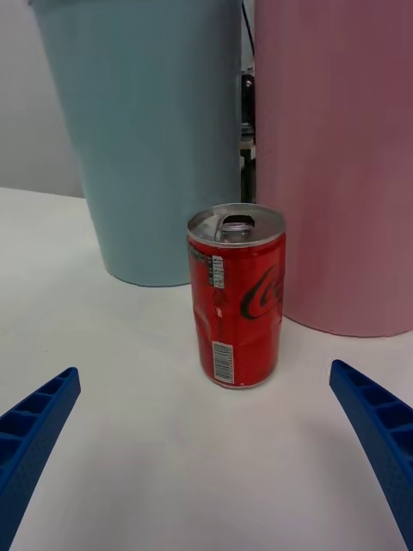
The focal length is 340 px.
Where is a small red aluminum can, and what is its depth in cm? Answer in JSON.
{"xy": [237, 294], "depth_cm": 17.0}
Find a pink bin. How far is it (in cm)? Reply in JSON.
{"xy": [340, 156], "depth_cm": 18.2}
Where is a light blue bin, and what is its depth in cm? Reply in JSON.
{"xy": [146, 130], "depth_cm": 23.9}
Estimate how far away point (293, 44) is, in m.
0.172
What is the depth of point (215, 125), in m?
0.255
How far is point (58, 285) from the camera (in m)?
0.331
